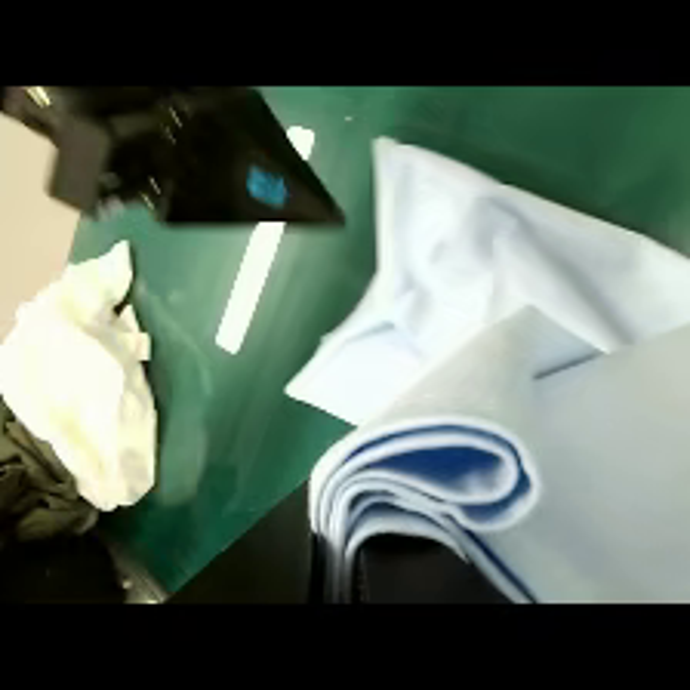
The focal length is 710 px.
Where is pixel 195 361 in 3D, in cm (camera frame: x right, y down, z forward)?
(-9.9, -2.0, 67.3)

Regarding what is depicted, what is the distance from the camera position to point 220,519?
25.61 inches

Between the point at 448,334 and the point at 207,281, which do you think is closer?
the point at 448,334

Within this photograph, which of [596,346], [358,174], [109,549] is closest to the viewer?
[596,346]

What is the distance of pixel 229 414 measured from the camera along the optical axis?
641 mm

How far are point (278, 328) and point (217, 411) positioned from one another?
10.7cm

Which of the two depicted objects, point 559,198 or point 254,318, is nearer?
point 559,198

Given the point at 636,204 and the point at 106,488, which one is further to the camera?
the point at 106,488

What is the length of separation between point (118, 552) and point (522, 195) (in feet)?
1.767

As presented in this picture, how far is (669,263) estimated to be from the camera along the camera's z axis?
0.381m

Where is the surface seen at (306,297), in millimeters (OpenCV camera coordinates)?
(6, -71, 580)

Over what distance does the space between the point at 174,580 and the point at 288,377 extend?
251mm

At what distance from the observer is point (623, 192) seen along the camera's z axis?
0.410 metres

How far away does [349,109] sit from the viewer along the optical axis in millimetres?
547

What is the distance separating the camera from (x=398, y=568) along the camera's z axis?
0.138 m

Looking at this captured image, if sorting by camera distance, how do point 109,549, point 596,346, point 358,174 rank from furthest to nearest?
1. point 109,549
2. point 358,174
3. point 596,346

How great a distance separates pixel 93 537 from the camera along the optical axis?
0.749m

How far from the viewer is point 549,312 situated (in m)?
0.399

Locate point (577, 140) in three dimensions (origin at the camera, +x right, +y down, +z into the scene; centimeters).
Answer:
(16.8, -14.7, 42.8)

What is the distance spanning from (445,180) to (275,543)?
1.172 ft

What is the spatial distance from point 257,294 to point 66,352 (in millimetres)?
218

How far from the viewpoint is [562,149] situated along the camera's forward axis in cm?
43.5

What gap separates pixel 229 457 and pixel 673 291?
389 mm
